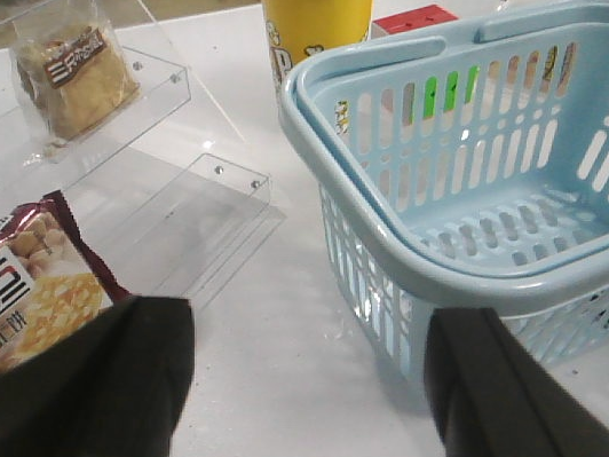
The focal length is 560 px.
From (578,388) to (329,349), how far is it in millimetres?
182

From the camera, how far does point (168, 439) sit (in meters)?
0.102

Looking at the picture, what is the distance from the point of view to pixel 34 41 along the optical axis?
1.344 feet

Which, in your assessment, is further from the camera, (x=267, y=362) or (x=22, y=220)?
(x=267, y=362)

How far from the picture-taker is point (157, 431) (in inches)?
3.58

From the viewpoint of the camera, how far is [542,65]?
1.486ft

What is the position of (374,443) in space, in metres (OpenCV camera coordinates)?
(0.048, 0.145, 0.385)

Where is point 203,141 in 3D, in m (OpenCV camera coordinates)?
(-0.113, -0.097, 0.628)

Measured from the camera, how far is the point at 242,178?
1.898 feet

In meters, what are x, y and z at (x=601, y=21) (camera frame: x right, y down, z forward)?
(0.237, -0.165, 0.441)

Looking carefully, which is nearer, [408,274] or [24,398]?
[24,398]

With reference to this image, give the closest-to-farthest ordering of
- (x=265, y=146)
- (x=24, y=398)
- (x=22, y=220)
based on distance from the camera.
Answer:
(x=24, y=398), (x=22, y=220), (x=265, y=146)

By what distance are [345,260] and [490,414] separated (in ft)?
1.099

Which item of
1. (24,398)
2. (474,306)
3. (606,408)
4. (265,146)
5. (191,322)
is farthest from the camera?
(265,146)

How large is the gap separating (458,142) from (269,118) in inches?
10.18

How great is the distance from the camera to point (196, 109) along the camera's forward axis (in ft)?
2.205

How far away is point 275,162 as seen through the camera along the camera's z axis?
59.9cm

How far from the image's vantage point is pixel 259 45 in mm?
778

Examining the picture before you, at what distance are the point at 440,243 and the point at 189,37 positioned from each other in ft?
1.645

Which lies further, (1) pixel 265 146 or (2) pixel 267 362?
(1) pixel 265 146

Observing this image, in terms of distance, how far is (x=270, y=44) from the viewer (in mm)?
557

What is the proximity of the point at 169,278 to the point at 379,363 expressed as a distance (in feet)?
0.634

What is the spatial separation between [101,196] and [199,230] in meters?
0.116
